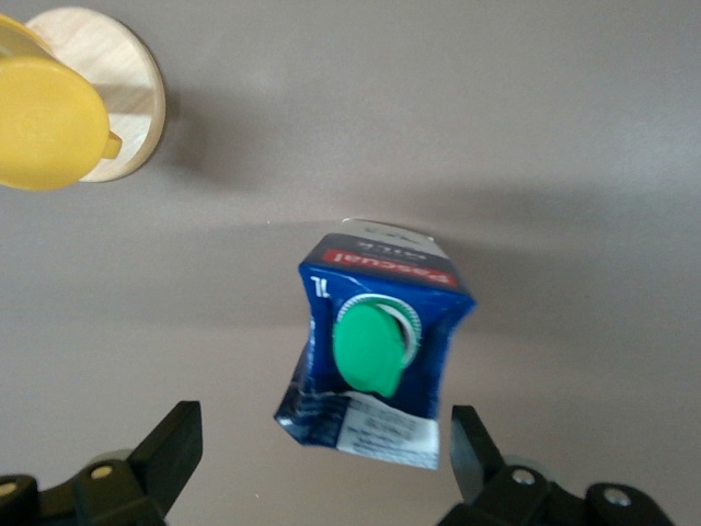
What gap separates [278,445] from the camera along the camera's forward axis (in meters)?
0.396

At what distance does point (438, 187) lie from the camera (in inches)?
13.29

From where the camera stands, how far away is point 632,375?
1.170 ft

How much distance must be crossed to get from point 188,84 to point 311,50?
0.335 ft

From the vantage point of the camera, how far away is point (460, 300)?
15.7 cm

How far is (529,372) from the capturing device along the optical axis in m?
0.363

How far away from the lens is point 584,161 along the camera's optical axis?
325mm

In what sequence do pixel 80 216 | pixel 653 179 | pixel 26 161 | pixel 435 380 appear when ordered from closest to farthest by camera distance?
pixel 435 380 < pixel 26 161 < pixel 653 179 < pixel 80 216

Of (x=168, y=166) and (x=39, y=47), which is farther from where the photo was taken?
(x=168, y=166)

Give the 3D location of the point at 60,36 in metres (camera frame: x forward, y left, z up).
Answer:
(0.330, 0.230, 0.181)

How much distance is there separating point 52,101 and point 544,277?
0.346m

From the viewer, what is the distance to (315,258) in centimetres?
17.3

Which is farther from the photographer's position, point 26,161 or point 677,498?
point 677,498

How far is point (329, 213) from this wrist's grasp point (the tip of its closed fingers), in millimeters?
213

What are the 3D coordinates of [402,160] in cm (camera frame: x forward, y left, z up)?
(33.5, -3.8, 8.5)

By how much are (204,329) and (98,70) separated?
0.742 ft

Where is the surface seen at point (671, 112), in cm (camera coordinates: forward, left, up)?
(31.3, -23.7, 11.6)

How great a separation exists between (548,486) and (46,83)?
0.258 metres

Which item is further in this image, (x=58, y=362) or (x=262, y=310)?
(x=58, y=362)

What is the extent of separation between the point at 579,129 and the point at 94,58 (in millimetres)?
381

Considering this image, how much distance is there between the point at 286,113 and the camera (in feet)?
1.099

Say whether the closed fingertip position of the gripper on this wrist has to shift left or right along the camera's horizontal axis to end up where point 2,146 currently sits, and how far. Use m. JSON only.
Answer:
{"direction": "left", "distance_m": 0.156}

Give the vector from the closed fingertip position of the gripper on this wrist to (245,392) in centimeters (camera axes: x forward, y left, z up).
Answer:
(22.3, 8.9, -5.2)

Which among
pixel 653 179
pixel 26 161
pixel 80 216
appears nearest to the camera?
pixel 26 161

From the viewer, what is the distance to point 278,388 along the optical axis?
1.260 ft

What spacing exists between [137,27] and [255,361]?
28.9 centimetres

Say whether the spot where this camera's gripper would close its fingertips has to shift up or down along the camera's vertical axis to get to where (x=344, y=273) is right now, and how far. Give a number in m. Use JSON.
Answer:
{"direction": "up", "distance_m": 0.060}
